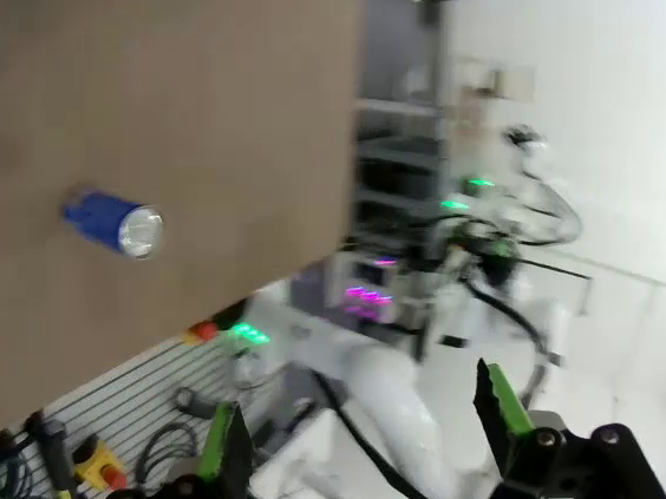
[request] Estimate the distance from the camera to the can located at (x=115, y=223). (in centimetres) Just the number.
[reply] 35.2
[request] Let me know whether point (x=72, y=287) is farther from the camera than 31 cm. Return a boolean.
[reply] true
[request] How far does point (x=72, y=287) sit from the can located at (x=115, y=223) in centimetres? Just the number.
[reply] 15.4
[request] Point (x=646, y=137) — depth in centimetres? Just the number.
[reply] 291.9
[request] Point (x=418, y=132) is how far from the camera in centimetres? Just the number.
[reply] 313.2
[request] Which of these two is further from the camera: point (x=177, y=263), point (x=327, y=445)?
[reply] point (x=327, y=445)
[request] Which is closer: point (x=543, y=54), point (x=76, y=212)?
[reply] point (x=76, y=212)
